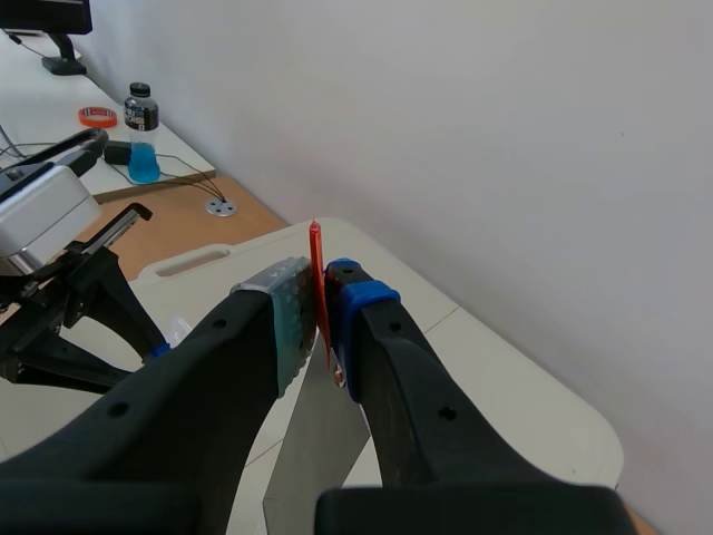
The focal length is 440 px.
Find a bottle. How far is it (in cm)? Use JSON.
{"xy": [139, 106], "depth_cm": 92.1}
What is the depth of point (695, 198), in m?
0.532
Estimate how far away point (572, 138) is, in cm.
59.8
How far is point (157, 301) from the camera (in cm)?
51.6
